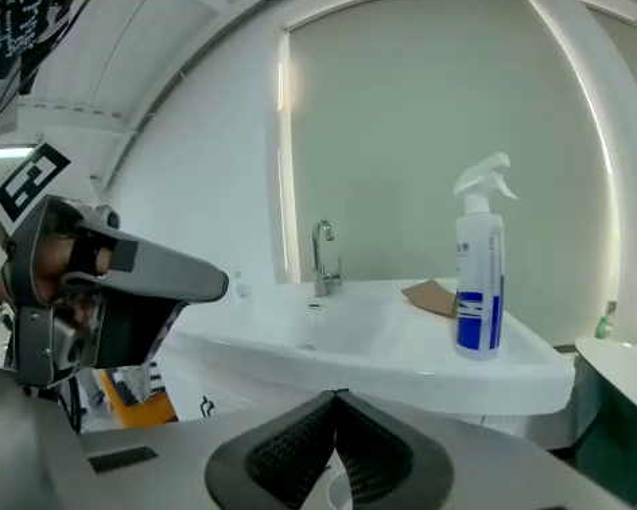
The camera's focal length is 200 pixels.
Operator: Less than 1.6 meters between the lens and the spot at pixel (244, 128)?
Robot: Yep
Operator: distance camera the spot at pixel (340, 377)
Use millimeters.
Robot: 195 millimeters
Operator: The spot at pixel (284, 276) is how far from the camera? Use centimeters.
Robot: 96.2 centimeters
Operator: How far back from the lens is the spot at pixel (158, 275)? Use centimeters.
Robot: 11.4 centimeters
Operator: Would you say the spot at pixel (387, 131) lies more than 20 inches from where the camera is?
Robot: Yep
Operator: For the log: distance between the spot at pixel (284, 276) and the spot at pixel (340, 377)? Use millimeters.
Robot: 790 millimeters
